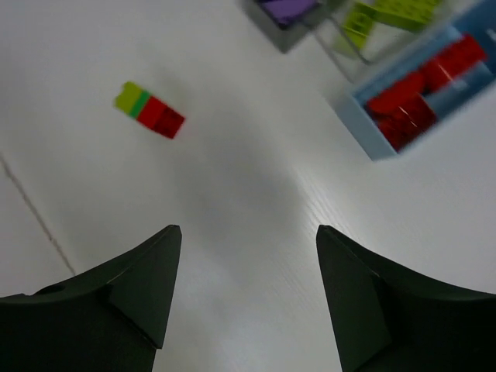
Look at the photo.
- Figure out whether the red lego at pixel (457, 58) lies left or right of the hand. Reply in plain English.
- To reach the red lego at pixel (457, 58), the hand has to go right.
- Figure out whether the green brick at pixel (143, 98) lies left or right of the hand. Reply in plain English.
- To reach the green brick at pixel (143, 98), the hand has to go left.
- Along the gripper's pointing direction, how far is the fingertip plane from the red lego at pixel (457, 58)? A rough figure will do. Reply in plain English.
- The gripper's remaining advance to be level with the red lego at pixel (457, 58) is 21 cm.
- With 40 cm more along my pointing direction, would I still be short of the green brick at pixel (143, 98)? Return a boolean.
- false
